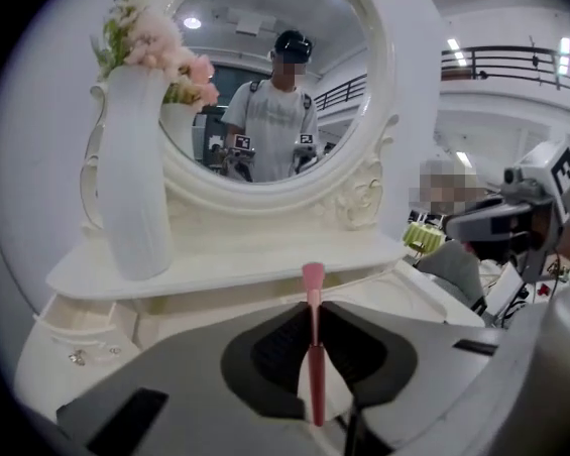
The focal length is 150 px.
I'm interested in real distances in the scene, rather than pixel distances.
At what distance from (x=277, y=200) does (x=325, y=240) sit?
0.139 m

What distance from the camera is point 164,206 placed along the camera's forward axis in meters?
0.182

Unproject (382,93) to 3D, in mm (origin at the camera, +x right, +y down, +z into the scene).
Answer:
(211, -311, 232)

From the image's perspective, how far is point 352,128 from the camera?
0.286 meters

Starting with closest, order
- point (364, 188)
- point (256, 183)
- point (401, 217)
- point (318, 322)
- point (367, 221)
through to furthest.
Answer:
point (318, 322) < point (256, 183) < point (364, 188) < point (367, 221) < point (401, 217)

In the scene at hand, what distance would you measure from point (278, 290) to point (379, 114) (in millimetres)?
443

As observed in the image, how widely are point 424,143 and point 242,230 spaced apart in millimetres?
663

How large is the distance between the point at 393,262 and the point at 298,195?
0.261 meters

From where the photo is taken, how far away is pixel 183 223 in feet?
0.763

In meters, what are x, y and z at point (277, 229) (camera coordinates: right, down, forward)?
(-0.014, 0.003, 0.308)

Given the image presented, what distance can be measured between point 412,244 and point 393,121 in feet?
9.399

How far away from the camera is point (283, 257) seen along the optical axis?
25.3 centimetres

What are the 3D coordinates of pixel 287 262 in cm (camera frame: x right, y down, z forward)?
(0.3, 5.6, 24.1)

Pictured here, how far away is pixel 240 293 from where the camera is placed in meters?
0.278

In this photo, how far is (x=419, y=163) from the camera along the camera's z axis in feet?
1.329

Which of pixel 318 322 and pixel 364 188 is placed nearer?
pixel 318 322

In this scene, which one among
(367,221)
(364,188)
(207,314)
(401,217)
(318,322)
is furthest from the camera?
(401,217)

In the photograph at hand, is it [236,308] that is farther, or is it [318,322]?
[236,308]

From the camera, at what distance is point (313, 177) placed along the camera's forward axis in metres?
0.288

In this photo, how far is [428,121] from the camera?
336 millimetres

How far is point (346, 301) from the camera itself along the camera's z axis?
19.2 centimetres

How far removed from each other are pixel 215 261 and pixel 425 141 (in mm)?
728

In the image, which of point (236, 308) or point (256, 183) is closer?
point (236, 308)
